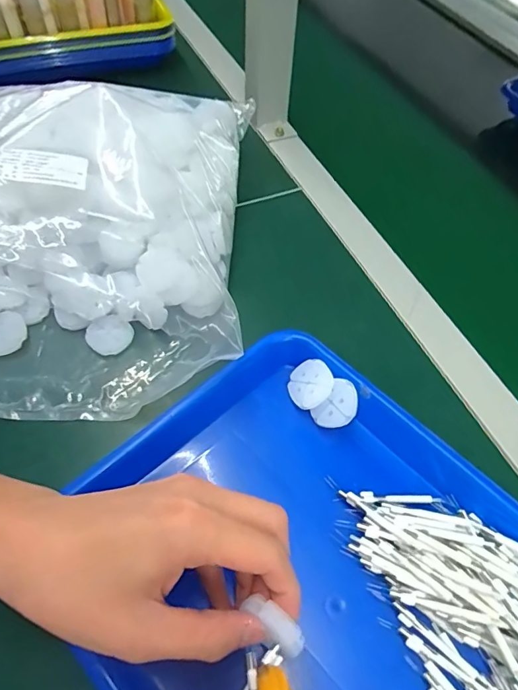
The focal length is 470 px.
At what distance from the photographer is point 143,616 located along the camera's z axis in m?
0.196

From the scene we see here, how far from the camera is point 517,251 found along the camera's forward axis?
2.421 feet

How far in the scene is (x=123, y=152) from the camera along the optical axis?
1.227 ft

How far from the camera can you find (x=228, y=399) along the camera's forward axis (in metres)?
0.342

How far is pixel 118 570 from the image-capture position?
193 millimetres

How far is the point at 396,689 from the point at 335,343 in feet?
0.857

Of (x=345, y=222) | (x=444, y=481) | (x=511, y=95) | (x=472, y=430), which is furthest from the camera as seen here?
(x=511, y=95)

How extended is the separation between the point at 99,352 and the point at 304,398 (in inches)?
6.76

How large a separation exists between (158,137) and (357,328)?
0.779ft

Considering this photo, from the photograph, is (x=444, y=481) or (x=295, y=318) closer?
(x=444, y=481)

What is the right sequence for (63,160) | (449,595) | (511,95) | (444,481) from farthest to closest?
(511,95), (63,160), (444,481), (449,595)

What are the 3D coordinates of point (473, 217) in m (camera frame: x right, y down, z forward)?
(0.331, -0.194, 0.735)

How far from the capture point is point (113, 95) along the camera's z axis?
1.426ft

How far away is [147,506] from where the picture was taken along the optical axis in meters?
0.209

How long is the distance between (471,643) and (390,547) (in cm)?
6.5

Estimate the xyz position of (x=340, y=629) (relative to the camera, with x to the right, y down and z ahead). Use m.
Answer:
(0.049, 0.170, 0.267)

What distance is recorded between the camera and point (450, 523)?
28.6 centimetres

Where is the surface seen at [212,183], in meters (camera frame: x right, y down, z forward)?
(-0.042, -0.145, 0.433)

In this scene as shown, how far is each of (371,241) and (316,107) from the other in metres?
0.200

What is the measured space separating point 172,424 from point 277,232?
220 mm

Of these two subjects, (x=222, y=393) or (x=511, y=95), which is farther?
(x=511, y=95)

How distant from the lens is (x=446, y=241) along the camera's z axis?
2.523 feet
